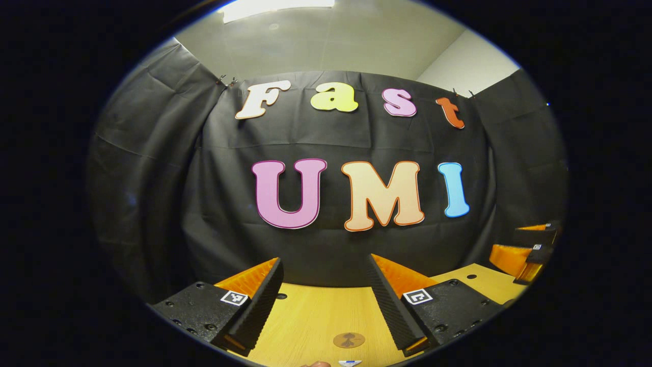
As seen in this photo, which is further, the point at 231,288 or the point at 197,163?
the point at 197,163

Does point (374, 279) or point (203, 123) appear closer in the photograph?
point (374, 279)

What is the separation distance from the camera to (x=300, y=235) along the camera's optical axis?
0.64m

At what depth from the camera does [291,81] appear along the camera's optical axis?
0.71m

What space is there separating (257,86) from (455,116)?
1184mm

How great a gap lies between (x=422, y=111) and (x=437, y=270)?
3.120ft

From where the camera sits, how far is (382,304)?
0.07 metres

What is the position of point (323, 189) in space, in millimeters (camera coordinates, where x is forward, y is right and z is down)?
(652, -10, 13)

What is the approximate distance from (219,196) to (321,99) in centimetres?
72.2

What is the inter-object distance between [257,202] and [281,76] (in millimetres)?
814

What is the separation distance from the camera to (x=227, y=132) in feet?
2.25

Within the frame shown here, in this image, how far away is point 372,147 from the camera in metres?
0.67

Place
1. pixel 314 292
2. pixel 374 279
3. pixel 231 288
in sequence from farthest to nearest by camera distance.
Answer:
pixel 314 292, pixel 374 279, pixel 231 288

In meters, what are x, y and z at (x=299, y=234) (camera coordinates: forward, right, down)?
(0.640, -0.109, 0.220)

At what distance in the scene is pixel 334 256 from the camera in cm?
63.1

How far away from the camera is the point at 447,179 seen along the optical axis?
2.044 feet

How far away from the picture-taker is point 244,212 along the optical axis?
65.1 cm
